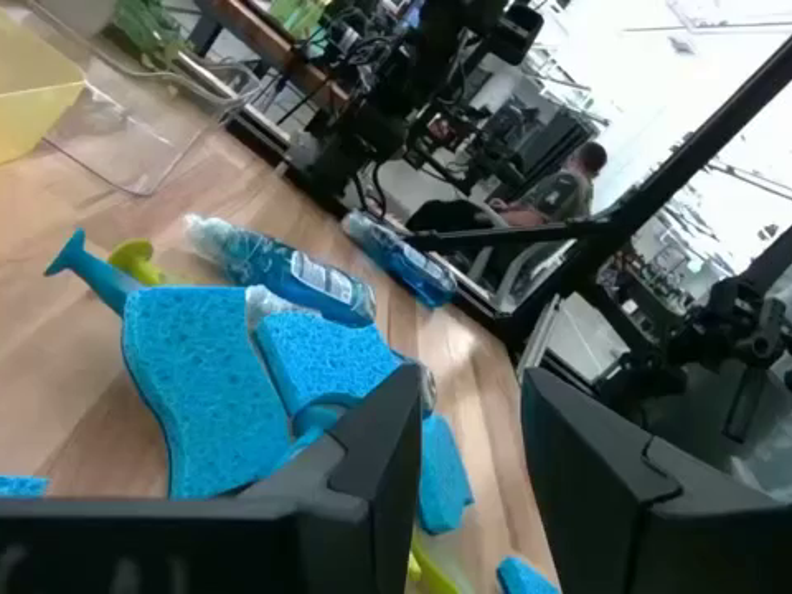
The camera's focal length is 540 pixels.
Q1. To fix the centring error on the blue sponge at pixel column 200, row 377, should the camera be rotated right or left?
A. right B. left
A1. B.

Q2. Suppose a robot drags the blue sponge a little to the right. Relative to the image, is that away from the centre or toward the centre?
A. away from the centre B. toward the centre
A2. B.

